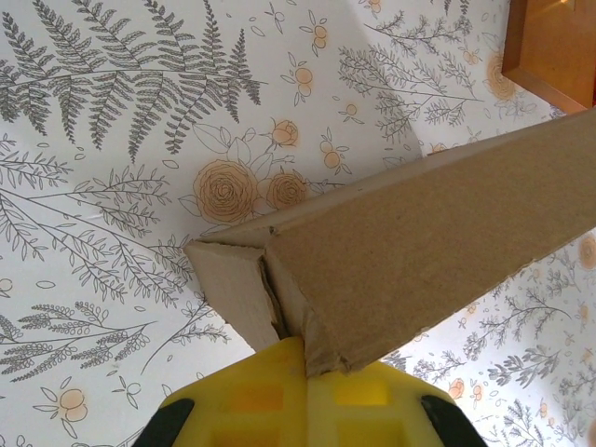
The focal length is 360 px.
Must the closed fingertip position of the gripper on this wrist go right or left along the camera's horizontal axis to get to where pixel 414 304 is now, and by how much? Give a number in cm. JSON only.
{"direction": "right", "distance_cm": 2.1}

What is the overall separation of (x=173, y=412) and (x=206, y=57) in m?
0.215

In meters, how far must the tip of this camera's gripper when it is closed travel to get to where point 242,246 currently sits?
0.039

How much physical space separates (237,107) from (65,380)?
181mm

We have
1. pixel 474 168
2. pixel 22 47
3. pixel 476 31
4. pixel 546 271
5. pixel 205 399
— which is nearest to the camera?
pixel 205 399

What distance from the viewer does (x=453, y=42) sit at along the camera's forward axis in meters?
0.317

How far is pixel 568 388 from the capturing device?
374 mm

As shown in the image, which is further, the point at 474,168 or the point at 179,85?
the point at 179,85

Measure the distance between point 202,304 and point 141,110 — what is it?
4.66 inches

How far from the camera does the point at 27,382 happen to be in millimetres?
180

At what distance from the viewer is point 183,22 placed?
218 mm

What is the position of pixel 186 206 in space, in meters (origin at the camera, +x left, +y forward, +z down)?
(0.068, 0.216, -0.011)

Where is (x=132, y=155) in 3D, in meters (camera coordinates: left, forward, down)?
(0.095, 0.204, -0.038)

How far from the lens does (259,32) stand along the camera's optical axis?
0.239m

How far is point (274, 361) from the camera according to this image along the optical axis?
0.078 meters

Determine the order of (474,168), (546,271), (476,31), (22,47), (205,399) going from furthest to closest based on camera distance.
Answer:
(546,271) → (476,31) → (22,47) → (474,168) → (205,399)

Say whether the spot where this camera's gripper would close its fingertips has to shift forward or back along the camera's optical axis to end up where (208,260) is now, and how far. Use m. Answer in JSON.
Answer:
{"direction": "forward", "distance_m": 0.061}

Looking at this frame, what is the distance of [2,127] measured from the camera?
17.9cm

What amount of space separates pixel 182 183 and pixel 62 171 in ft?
0.199

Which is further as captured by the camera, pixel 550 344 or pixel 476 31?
pixel 550 344

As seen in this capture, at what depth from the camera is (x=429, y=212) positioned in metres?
0.093

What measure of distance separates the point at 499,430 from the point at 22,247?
39.5cm

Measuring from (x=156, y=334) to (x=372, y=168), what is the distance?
0.186 m

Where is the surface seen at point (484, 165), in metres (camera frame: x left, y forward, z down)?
(-0.055, 0.108, -0.018)

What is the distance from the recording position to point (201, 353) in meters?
0.217

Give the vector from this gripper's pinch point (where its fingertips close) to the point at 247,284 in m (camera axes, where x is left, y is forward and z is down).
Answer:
(0.018, 0.015, -0.016)
